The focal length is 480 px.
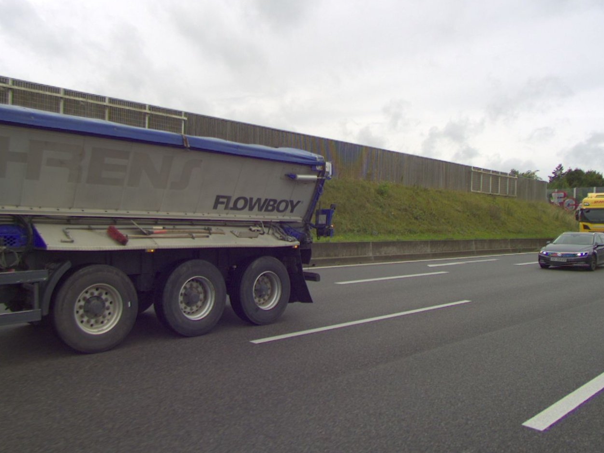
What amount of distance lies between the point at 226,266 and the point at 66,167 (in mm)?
2523

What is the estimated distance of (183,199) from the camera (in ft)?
22.5

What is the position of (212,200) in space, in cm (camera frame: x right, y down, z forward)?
(-138, -38, 722)

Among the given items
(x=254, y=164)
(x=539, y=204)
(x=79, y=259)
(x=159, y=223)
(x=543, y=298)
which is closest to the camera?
(x=79, y=259)

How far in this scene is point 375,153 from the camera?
120 ft

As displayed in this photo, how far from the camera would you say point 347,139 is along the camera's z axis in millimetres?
34297

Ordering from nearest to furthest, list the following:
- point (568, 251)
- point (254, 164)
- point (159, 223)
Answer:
point (159, 223), point (254, 164), point (568, 251)

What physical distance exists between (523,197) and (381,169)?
26.4m

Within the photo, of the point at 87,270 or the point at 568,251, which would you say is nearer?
the point at 87,270

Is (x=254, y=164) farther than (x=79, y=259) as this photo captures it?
Yes

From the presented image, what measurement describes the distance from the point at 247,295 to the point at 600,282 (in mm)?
11599

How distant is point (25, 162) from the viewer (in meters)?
5.22

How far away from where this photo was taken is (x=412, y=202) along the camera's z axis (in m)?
34.5

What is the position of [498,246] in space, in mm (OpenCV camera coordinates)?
(12213, 1192, 31147)

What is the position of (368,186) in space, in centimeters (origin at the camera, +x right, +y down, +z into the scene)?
(441, -257, 3269)

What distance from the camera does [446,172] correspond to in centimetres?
4400

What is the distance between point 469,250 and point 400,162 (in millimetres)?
12293

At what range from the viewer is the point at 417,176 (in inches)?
1605

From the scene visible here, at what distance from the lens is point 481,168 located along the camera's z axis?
4799 centimetres

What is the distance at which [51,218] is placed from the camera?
564cm

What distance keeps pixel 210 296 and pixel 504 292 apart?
783 cm

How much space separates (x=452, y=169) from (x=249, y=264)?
131ft

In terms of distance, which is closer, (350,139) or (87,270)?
(87,270)
